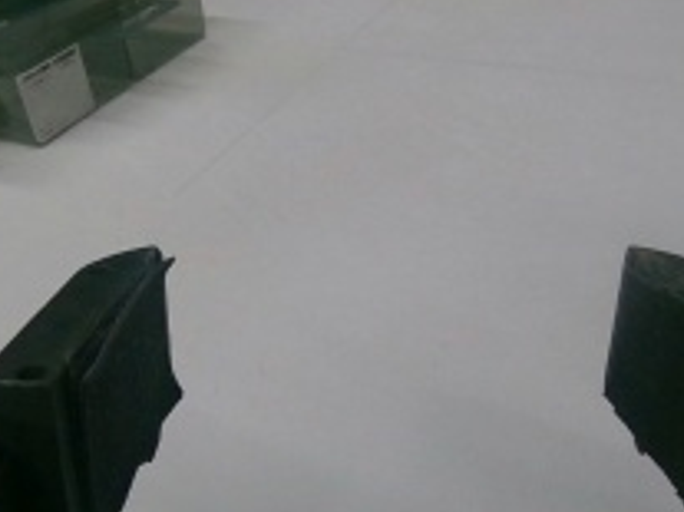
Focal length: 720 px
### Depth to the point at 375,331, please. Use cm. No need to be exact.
20cm.

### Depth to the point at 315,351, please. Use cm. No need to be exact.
19cm.

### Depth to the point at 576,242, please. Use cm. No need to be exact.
22cm.

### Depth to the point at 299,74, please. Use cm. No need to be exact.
33cm.

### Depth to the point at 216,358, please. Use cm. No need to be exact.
19cm.

